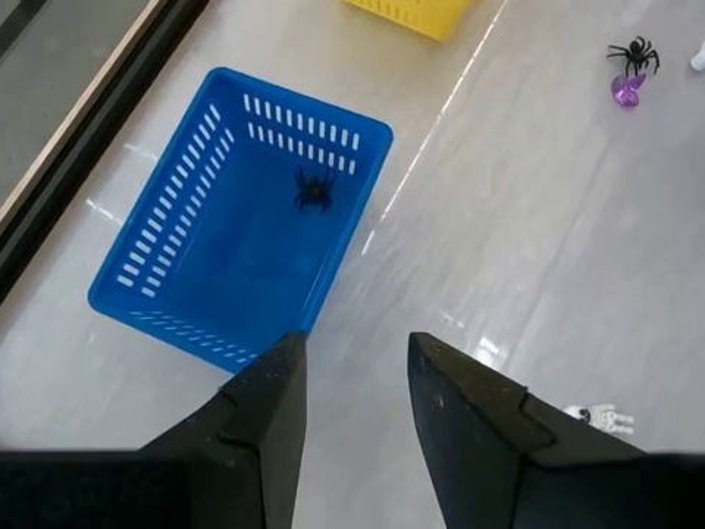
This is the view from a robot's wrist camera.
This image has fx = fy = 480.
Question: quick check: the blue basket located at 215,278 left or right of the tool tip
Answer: left

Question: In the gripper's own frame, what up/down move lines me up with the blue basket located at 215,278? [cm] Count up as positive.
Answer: -5.2

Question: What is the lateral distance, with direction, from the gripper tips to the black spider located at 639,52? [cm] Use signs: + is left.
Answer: -21.1

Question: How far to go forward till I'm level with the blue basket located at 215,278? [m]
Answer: 0.182

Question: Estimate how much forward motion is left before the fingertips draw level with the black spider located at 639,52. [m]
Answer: 0.258

